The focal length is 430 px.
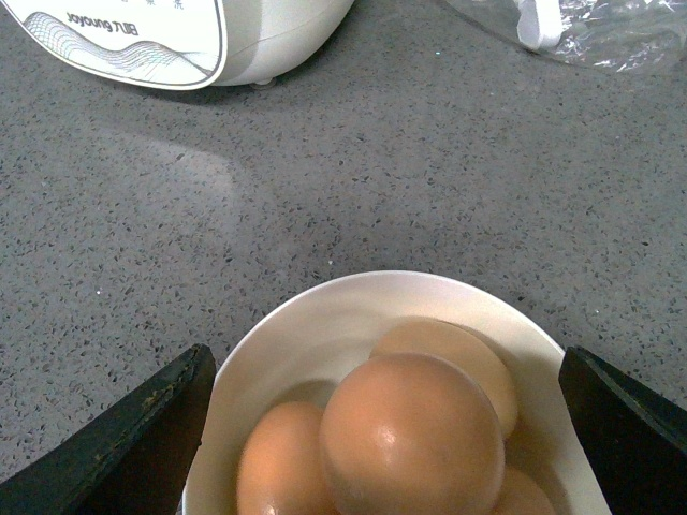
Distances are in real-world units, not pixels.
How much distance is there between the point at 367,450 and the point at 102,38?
25.8 cm

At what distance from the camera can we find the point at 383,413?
91 mm

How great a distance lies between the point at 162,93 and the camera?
0.284 meters

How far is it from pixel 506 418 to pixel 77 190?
0.243m

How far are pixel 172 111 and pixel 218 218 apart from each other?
100mm

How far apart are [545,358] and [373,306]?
57mm

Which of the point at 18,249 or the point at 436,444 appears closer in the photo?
the point at 436,444

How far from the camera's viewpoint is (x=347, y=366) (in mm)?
157

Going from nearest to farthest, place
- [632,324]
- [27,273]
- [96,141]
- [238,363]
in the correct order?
1. [238,363]
2. [632,324]
3. [27,273]
4. [96,141]

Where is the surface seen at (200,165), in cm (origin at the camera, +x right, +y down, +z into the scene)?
(-8.3, -5.6, 24.5)

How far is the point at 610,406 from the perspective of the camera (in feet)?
0.273

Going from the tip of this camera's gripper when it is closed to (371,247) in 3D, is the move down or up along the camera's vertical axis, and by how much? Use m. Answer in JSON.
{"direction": "up", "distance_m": 0.030}

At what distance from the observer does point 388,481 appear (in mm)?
87

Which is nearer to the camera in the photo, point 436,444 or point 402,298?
point 436,444

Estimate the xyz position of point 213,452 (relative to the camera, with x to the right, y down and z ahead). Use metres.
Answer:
(-0.038, 0.055, 0.124)

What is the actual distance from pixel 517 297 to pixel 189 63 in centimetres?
20.8

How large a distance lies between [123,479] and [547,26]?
33.0 centimetres

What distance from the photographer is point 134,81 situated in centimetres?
25.3

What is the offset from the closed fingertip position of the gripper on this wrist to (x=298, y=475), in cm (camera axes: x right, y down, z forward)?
(-2.0, 3.6, 1.7)

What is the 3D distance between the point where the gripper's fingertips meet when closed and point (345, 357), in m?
0.058

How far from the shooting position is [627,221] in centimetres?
21.7

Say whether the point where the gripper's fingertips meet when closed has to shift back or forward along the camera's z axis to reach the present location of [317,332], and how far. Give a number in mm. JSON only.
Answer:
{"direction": "forward", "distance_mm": 47}

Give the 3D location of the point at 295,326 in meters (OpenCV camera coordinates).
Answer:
(-0.016, 0.021, 0.143)

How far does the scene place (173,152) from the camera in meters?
0.252

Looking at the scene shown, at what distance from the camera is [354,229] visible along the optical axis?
0.218 metres

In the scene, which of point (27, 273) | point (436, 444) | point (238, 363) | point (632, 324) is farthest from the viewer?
point (27, 273)

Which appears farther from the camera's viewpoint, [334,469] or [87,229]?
[87,229]
